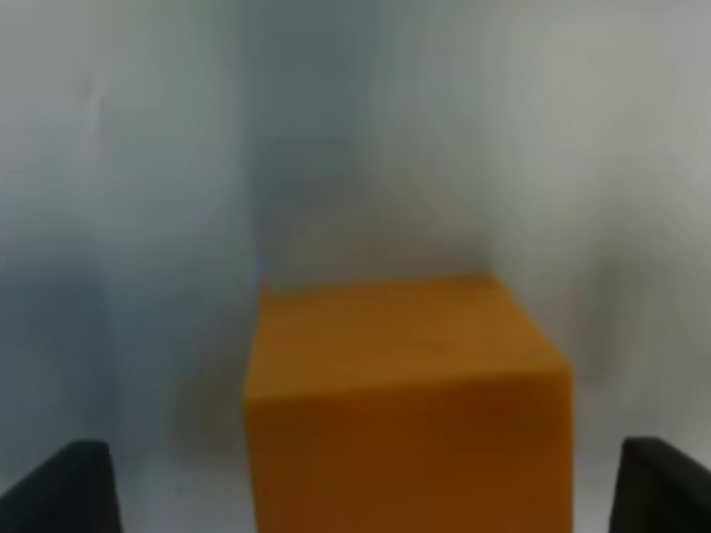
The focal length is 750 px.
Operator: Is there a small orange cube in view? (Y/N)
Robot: Y
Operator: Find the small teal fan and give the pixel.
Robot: small teal fan not visible
